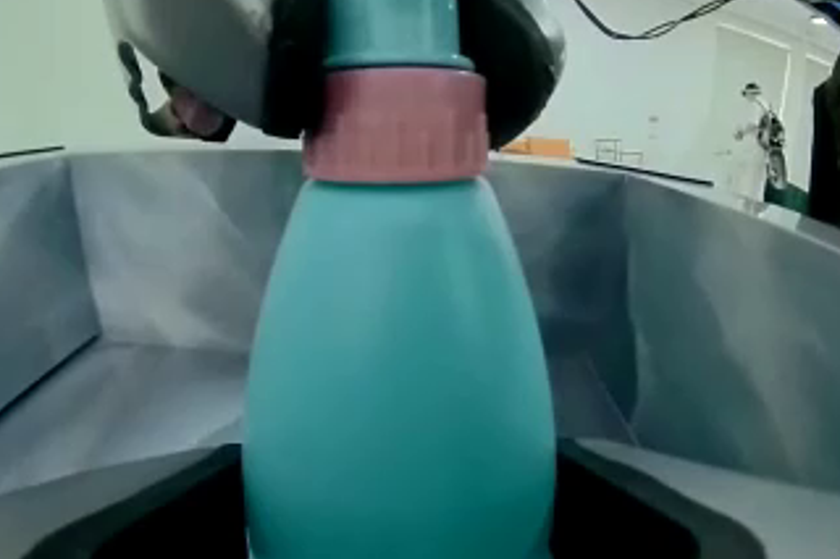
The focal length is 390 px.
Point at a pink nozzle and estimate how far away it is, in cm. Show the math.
Location: (392, 127)
Edges: (396, 69), (396, 182)
Size in the image = 182 - 69 = 113 px
Physical size ≈ 1.7 cm
Distance = focal length * physical size / size in the image = 390 * 1.7 / 113 = 5.9 cm
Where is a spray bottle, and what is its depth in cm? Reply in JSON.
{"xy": [400, 410], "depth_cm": 5.6}
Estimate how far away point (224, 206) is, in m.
0.223
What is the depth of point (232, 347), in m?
0.253
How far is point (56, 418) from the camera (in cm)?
17.7
